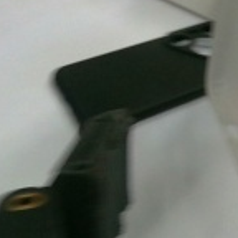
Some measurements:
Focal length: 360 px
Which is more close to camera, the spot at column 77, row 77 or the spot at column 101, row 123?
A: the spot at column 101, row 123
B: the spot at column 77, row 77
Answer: A
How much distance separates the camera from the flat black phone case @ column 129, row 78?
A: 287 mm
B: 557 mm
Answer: A
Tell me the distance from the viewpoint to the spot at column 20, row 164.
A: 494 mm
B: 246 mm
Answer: B
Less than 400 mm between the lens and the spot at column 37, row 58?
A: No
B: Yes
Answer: B
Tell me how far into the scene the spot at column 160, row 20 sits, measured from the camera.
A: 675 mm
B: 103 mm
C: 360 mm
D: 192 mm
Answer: C
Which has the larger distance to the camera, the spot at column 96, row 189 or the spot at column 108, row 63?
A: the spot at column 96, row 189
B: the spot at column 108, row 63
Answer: B
